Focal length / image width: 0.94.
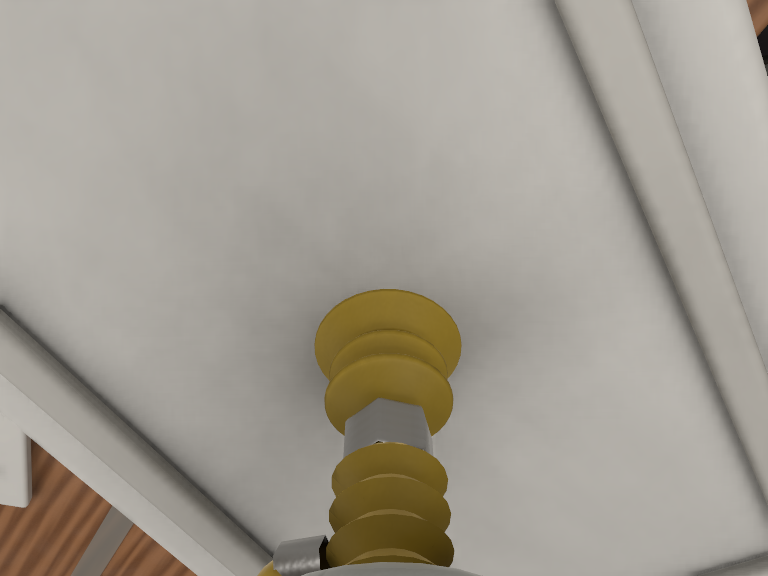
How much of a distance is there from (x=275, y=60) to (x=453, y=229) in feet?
0.117

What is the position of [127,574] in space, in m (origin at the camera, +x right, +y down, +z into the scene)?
(-0.300, 0.335, 0.851)

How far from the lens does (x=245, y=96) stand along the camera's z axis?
3.88 inches

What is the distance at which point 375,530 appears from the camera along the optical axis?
87 millimetres

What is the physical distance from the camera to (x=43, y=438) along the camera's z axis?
0.450 feet

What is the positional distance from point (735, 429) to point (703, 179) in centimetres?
5.4

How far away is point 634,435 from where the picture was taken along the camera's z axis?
0.136 metres

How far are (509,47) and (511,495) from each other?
0.089m

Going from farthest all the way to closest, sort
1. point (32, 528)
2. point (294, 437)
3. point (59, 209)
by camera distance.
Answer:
point (32, 528), point (294, 437), point (59, 209)

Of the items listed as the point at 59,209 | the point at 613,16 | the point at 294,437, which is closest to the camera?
the point at 613,16

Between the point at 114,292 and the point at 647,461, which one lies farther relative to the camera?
the point at 647,461

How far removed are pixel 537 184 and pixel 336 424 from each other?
0.157ft

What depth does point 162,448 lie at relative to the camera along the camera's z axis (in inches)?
5.45

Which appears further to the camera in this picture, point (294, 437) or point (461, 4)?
point (294, 437)

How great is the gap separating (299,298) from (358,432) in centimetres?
2.6

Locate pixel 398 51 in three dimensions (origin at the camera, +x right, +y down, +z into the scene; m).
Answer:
(0.002, -0.031, 0.095)

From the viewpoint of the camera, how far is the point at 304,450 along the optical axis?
0.138m

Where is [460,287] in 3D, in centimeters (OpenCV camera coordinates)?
(1.2, 0.0, 11.6)

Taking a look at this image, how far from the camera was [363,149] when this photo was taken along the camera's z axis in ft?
0.338

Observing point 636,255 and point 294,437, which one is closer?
point 636,255

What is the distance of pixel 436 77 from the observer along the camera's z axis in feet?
0.318

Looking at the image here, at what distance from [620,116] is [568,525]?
0.299 ft

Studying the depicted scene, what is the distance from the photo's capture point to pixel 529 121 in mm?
100
